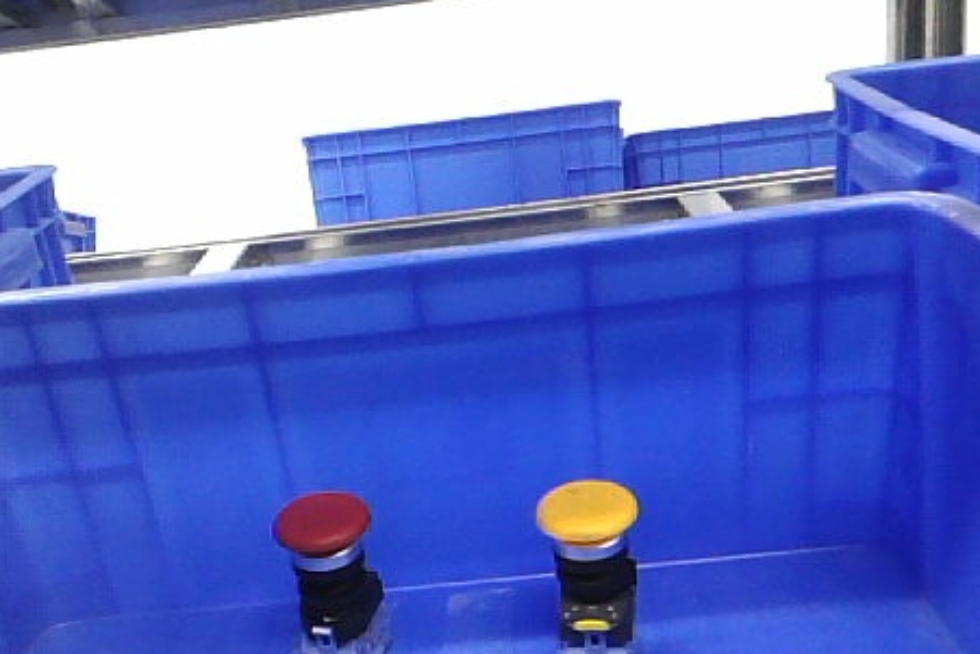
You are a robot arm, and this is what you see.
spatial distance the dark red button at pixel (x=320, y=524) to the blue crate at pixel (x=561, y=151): 115.7 centimeters.
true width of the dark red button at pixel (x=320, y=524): 3.8 centimeters.
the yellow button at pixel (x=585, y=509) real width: 3.7 centimeters.
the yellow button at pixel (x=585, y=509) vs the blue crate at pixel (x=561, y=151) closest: The yellow button.
